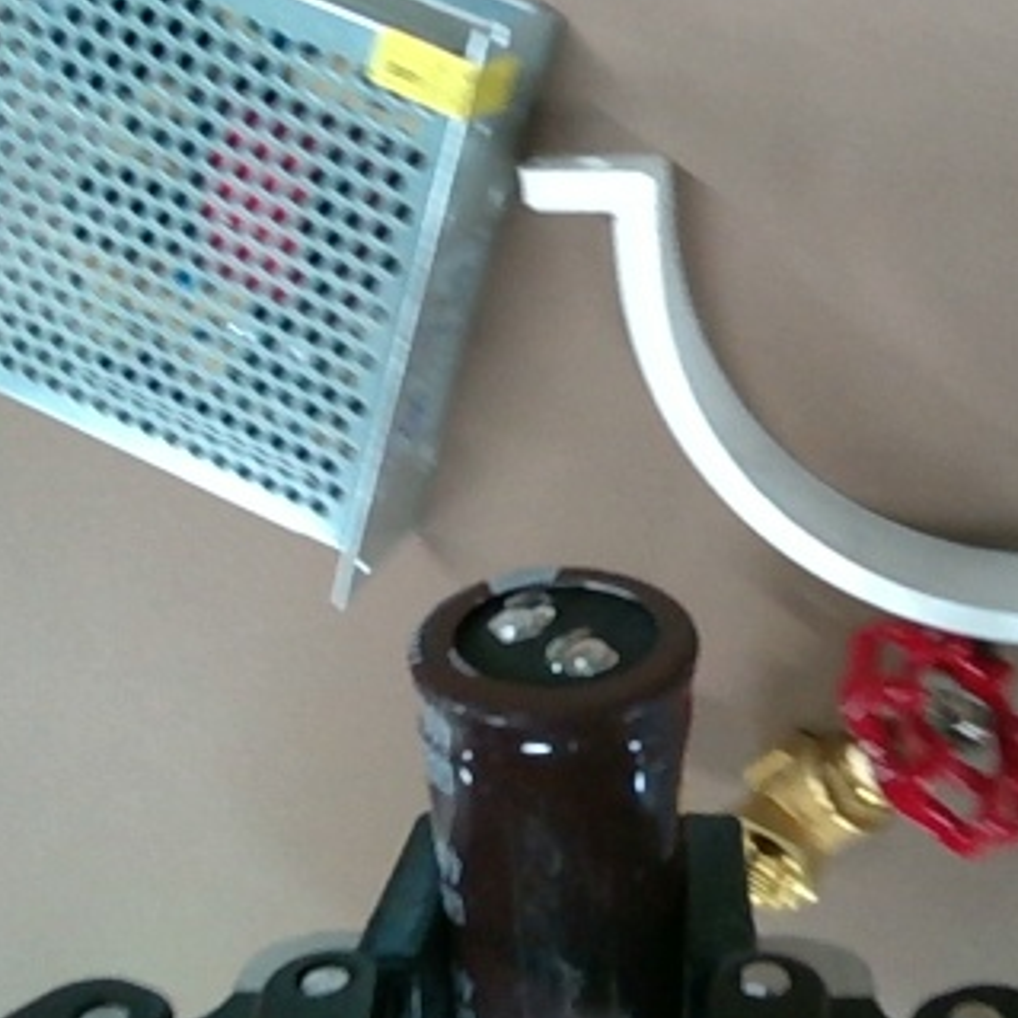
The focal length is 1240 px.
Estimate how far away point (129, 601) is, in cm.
34.0
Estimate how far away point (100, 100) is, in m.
0.235
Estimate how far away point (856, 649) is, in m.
0.254
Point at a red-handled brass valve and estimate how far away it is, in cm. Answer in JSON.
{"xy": [914, 751], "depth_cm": 23.9}
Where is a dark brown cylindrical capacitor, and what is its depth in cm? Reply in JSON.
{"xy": [553, 847], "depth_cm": 11.9}
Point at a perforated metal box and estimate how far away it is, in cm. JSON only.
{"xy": [224, 209], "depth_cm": 23.8}
